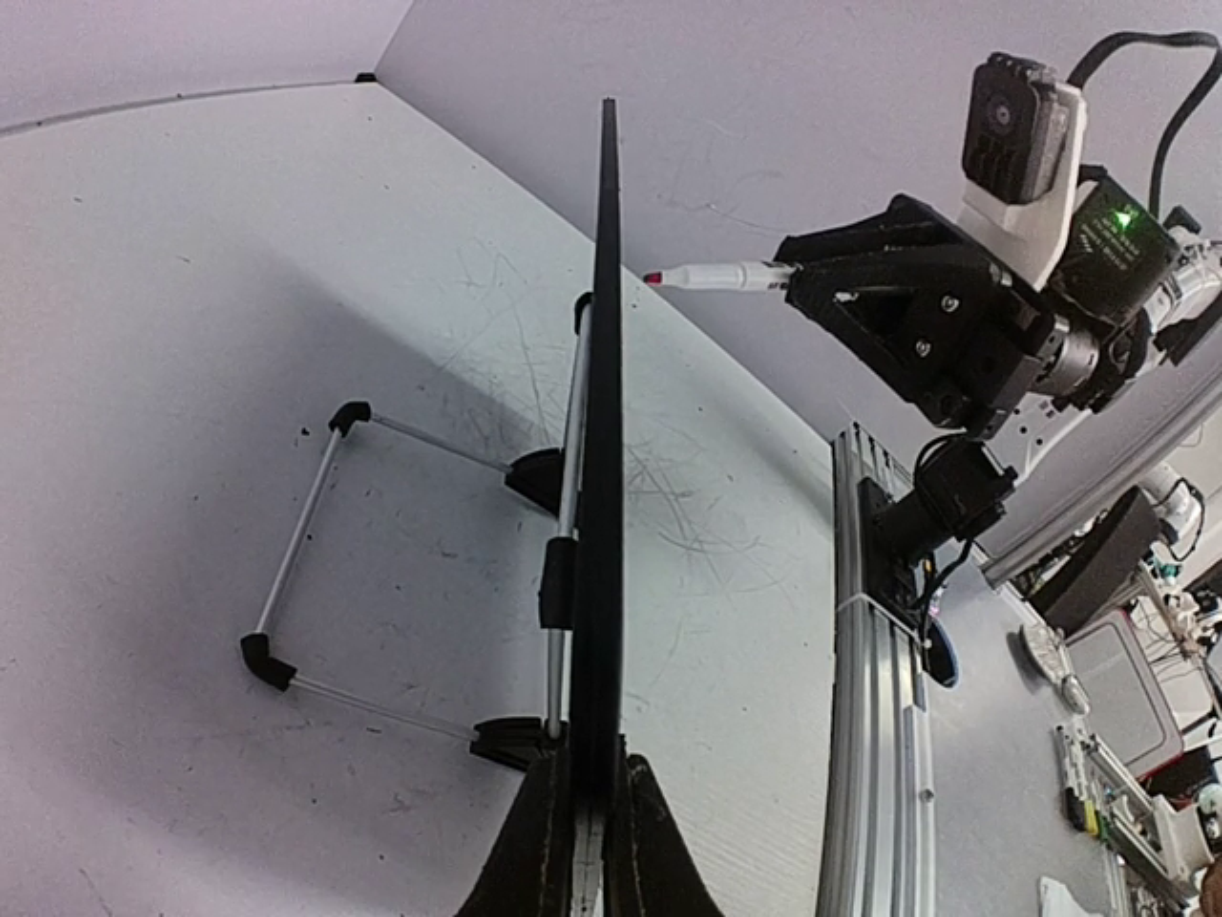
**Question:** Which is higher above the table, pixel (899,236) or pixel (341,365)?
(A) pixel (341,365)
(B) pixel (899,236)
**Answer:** B

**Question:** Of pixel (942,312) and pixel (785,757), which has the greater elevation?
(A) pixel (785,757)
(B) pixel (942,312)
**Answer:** B

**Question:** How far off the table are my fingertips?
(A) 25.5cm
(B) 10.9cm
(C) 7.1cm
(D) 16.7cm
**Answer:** D

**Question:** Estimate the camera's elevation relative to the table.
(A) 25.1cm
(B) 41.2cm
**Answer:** A

